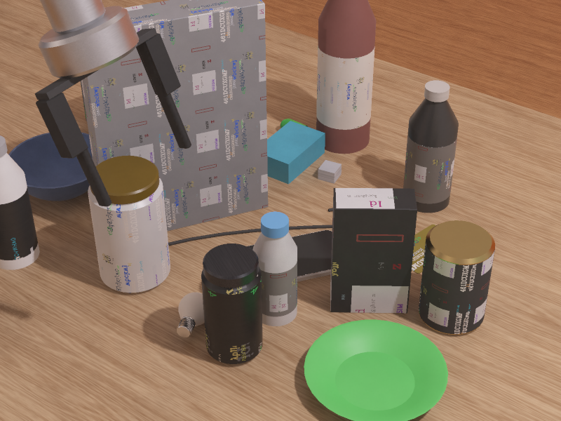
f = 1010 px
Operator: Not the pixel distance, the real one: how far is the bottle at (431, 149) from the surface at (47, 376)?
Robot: roughly 529 mm
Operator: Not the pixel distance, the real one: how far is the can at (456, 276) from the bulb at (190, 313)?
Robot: roughly 292 mm
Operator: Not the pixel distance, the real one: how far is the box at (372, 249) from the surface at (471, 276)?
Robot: roughly 109 mm
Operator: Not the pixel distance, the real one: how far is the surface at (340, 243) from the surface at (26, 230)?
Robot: roughly 381 mm
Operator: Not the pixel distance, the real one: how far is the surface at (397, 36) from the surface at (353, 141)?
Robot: roughly 1995 mm
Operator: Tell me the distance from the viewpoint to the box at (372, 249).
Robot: roughly 1096 mm
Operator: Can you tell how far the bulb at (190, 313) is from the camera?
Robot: roughly 1112 mm
